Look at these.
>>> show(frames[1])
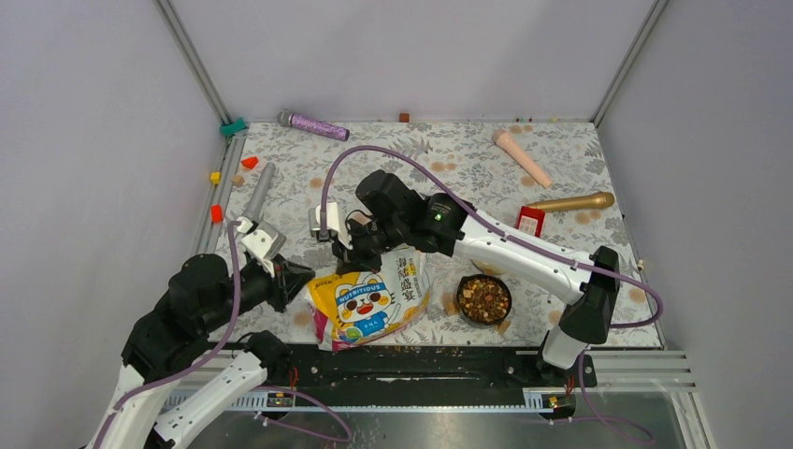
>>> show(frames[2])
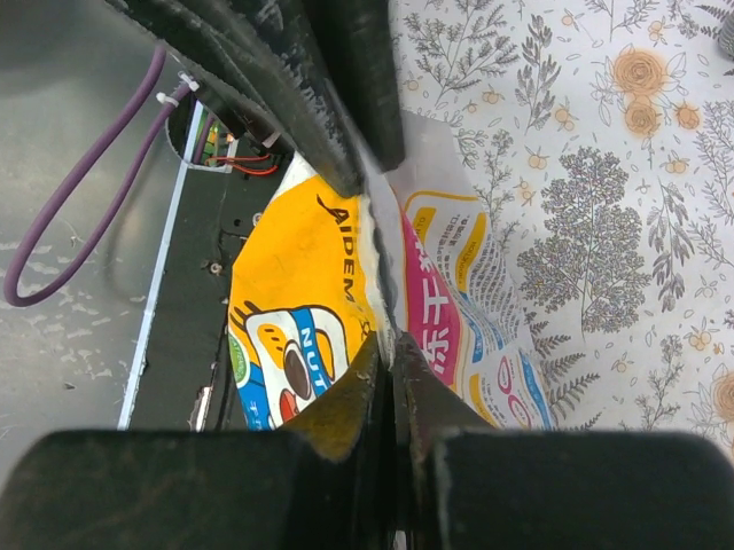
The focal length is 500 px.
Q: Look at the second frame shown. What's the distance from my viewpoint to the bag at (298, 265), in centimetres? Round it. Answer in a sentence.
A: In camera coordinates, the bag at (298, 265) has a depth of 19 cm.
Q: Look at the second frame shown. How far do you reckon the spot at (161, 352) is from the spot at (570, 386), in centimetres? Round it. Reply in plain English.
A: Straight-line distance, the spot at (161, 352) to the spot at (570, 386): 33 cm.
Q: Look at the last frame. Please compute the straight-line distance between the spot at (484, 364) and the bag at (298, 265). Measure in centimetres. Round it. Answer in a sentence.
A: The direct distance between the spot at (484, 364) and the bag at (298, 265) works out to 8 cm.
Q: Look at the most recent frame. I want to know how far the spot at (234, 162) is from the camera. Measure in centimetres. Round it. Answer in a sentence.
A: The spot at (234, 162) has a depth from the camera of 42 cm.
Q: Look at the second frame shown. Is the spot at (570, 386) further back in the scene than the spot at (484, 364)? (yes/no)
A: Yes.
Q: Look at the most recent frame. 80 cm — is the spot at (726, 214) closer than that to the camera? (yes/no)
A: Yes.
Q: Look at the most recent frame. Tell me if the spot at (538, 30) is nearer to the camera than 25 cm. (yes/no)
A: No.
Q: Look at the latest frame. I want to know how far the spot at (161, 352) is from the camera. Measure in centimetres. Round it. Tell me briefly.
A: The camera depth at the spot at (161, 352) is 41 cm.
